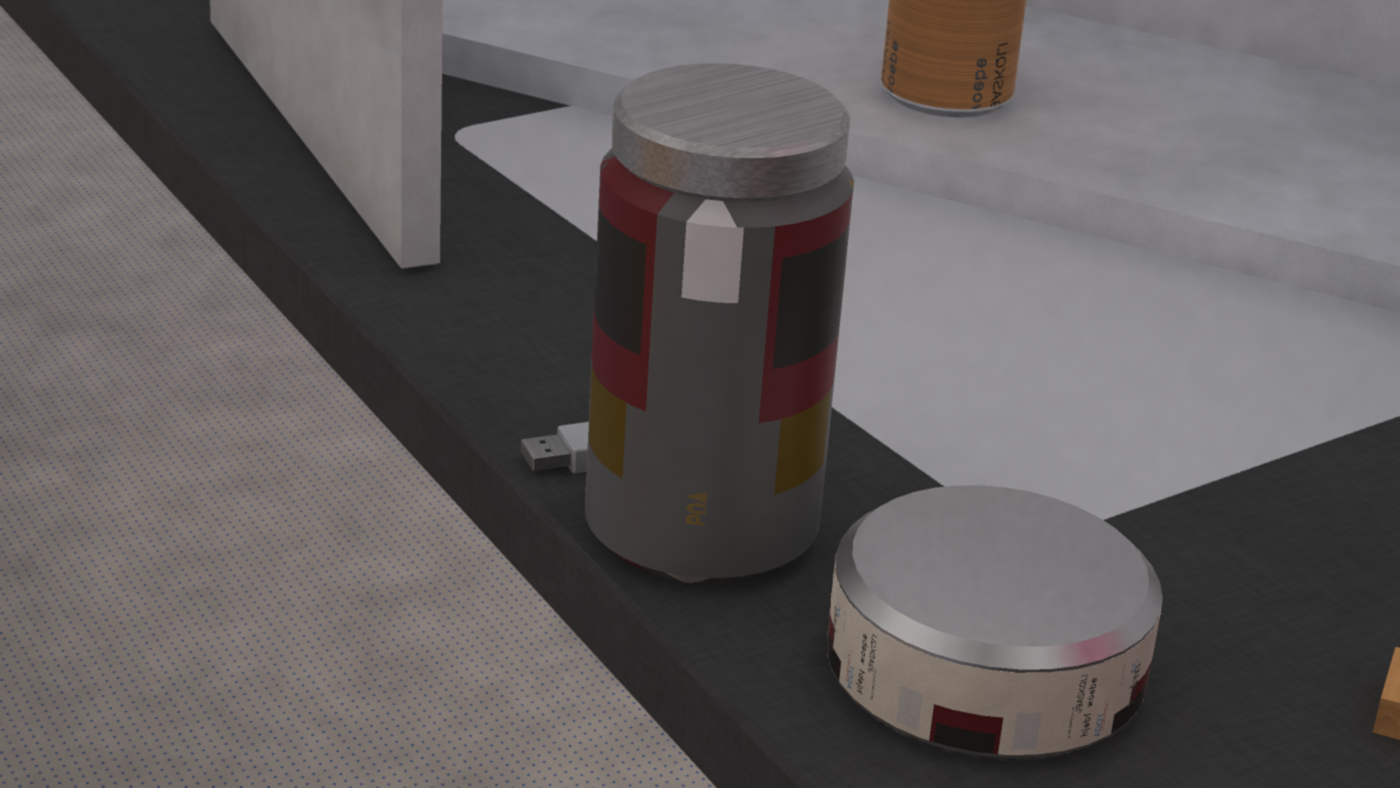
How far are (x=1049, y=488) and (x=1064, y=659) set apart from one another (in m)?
0.142

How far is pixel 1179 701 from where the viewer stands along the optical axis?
2.087ft

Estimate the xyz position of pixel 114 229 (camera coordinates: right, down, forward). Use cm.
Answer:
(-58.1, -16.3, 239.0)

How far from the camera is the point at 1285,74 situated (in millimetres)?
1007

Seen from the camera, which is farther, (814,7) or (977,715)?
(814,7)

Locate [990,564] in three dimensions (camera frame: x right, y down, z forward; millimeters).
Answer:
(75, 44, 624)

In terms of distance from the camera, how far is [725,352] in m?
0.630

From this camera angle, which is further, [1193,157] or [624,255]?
[1193,157]

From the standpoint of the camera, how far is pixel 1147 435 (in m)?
0.762

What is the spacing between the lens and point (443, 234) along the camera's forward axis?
0.861 meters

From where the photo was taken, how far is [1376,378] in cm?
80.6

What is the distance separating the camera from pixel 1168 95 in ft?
3.205

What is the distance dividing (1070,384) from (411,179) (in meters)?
0.231

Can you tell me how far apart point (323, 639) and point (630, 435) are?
1187 mm

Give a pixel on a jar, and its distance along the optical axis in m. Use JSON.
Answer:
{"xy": [716, 319], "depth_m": 0.625}

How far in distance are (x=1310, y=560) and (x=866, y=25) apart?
0.400 m

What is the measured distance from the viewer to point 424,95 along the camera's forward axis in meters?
0.801

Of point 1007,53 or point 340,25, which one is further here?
point 1007,53
